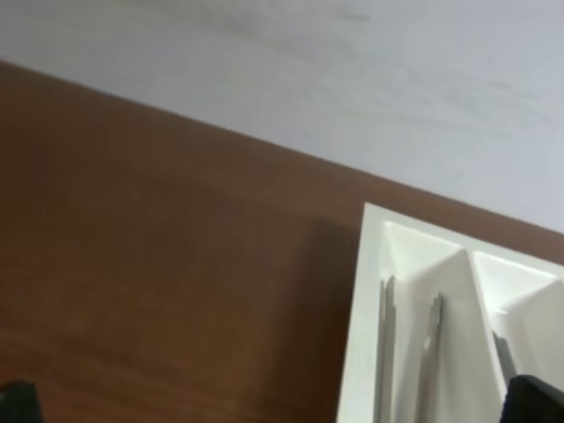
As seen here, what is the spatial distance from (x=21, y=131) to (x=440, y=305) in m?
0.431

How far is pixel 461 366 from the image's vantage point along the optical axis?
329 mm

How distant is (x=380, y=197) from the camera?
56.6cm

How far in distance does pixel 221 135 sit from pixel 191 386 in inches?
14.81

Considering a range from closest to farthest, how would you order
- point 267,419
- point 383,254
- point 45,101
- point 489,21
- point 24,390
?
1. point 24,390
2. point 267,419
3. point 383,254
4. point 489,21
5. point 45,101

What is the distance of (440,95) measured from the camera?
1.826 ft

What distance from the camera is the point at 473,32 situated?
0.522 metres

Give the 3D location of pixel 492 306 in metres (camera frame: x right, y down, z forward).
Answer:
(0.180, 0.082, 0.415)

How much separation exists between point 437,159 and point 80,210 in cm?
40.7

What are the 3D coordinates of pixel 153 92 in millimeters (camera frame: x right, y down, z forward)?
(-161, -149, 616)

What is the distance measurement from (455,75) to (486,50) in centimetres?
3.9

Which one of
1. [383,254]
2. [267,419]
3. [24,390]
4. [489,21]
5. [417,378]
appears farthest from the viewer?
[489,21]

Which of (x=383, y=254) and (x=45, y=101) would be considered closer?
(x=383, y=254)

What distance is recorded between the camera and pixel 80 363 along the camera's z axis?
27.4 cm

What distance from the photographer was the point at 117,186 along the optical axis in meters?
0.446

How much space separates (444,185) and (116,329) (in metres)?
0.442

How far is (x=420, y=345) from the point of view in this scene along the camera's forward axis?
1.171 feet

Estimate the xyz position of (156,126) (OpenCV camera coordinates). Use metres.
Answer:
(-0.148, -0.099, 0.576)

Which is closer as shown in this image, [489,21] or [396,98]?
[489,21]

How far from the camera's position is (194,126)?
1.980 feet

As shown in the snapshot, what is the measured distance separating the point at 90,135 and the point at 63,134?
26mm

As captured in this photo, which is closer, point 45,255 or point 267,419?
point 267,419

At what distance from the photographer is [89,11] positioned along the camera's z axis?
58.3cm
